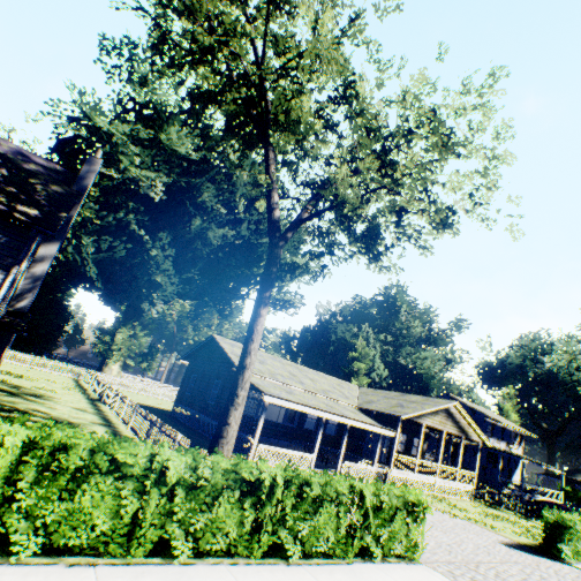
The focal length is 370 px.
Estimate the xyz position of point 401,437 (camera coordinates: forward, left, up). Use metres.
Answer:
(34.88, -11.05, -14.52)

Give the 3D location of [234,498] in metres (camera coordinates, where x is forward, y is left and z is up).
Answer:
(7.17, 1.07, -4.11)

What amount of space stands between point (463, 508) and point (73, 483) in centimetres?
2395

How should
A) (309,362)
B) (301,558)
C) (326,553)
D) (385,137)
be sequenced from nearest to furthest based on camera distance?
(301,558), (326,553), (385,137), (309,362)

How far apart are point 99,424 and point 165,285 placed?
26843 millimetres

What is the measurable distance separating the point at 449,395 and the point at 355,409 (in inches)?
1053

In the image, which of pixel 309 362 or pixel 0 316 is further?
pixel 309 362

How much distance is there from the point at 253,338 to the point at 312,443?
1694 cm

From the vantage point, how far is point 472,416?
43.1m

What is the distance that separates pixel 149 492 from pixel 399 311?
61594mm

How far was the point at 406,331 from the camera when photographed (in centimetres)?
6438

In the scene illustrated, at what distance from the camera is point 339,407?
2414 cm

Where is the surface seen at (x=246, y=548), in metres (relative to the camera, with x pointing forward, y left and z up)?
(7.10, 0.84, -5.07)

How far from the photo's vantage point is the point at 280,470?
810 centimetres

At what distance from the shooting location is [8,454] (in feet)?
18.0

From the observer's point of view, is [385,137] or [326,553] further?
[385,137]

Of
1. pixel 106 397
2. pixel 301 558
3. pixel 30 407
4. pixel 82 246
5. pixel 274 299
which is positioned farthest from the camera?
pixel 274 299

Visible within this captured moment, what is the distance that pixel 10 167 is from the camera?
17.0m

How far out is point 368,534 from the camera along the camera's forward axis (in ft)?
29.0

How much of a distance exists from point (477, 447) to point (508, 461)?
21816mm

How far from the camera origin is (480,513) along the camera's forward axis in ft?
70.6

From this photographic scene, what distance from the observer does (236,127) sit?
16355 mm

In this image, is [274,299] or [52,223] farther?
[274,299]
